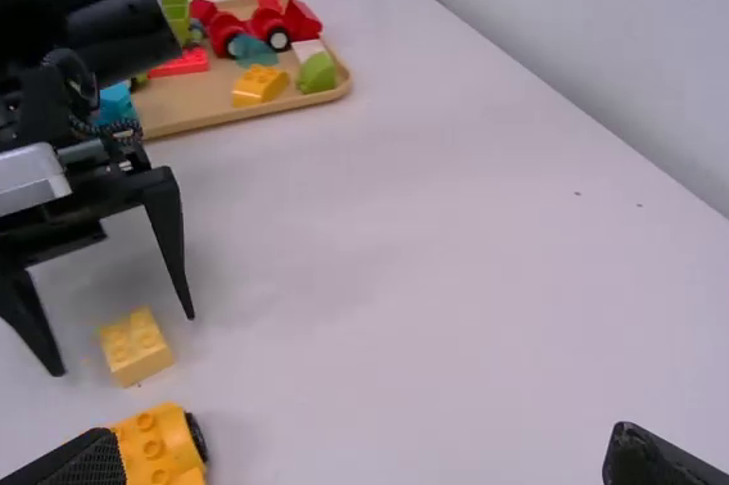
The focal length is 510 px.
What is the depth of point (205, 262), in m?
0.356
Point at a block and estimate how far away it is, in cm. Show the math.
Pixel: (135, 348)
Edge pixels: (121, 321), (148, 376)
Apparent span = √((148 - 121)² + (376 - 321)²) = 61 px
Real span ≈ 3.7 cm
Depth = focal length × real span / apparent span = 510 × 3.7 / 61 = 30.9 cm
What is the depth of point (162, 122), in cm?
47.4
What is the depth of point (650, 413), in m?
0.280
